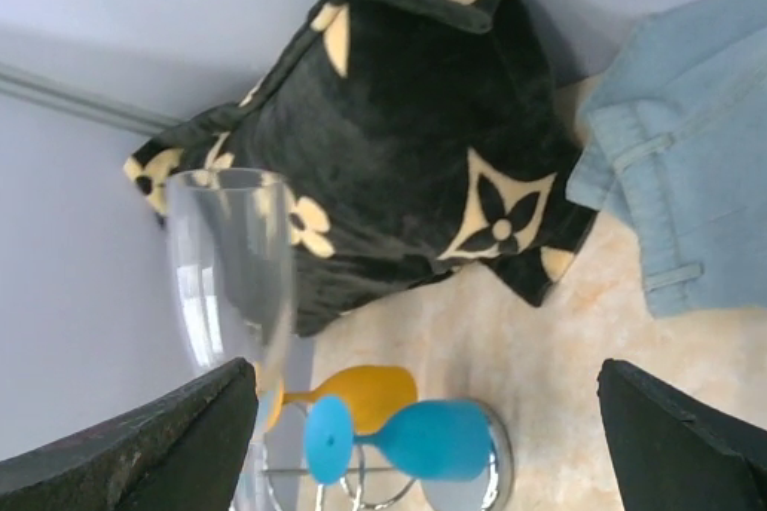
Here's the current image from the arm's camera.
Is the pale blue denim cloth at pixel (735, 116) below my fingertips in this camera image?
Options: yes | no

no

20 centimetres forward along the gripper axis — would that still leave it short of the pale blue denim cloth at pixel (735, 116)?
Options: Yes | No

Yes

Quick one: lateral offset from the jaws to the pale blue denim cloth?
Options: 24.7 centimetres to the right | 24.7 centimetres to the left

24.7 centimetres to the right

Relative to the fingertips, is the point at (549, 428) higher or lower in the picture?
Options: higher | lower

lower

